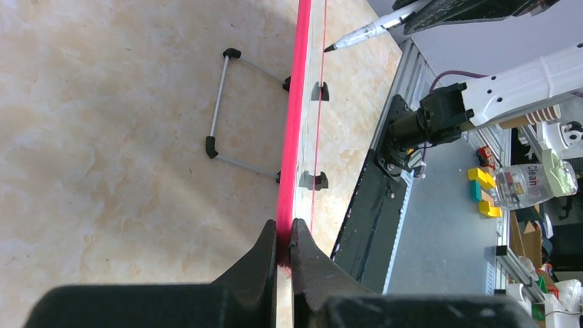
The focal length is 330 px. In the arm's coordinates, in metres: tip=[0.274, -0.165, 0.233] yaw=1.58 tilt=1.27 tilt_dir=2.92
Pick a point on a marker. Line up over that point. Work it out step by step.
Marker: pixel (392, 19)
Going straight down, the gripper lands at: (149, 264)
Gap right in the picture ≈ 0.068 m
Gap up in the picture ≈ 0.141 m
Picture right, in the arm's axes = (cos(yaw), sin(yaw)) = (cos(1.58), sin(1.58)) = (-0.009, 1.000)
Picture up, in the arm's axes = (-sin(yaw), cos(yaw)) = (-1.000, -0.009)
Move = gap right × picture right + gap up × picture up = 0.068 × (-0.009, 1.000) + 0.141 × (-1.000, -0.009) = (-0.142, 0.067) m
New position = tip + move = (0.274, -0.165) + (-0.142, 0.067) = (0.132, -0.098) m
Length of the move = √((-0.142)² + 0.067²) = 0.157 m
Lined up before the move (within 0.02 m)? 0.157 ≥ 0.02, so no
